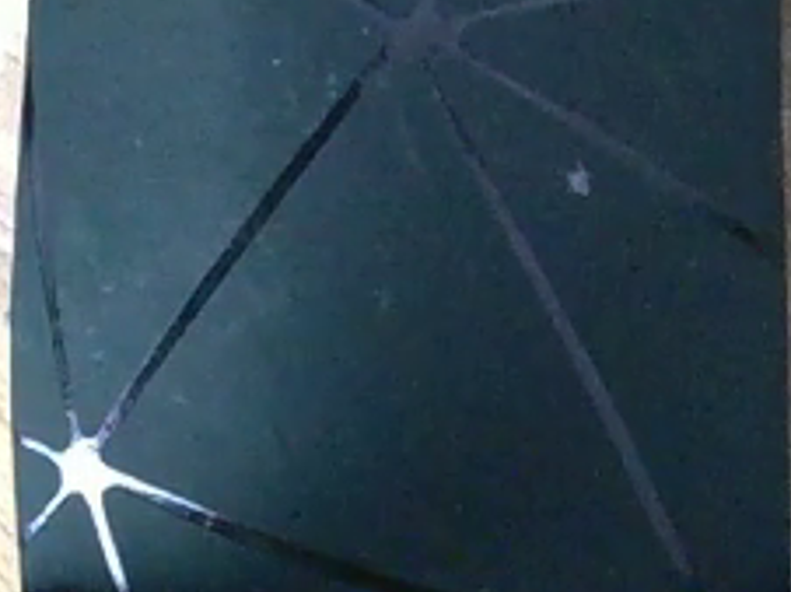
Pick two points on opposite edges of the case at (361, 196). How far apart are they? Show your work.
Actual span ≈ 5.0 cm
Edge pixels: (20, 200), (779, 192)
Span in pixels = √((779 - 20)² + (200 - 192)²) = 759 px
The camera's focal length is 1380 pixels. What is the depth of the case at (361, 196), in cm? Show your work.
Distance = focal length × actual span / span in pixels = 1380 × 5.0 / 759 = 9.1 cm
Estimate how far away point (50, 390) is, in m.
0.090
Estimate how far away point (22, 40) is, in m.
0.183
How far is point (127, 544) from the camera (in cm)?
8.7
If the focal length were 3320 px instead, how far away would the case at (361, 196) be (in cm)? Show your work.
Distance = focal length × actual span / span in pixels = 3320 × 5.0 / 759 = 21.9 cm
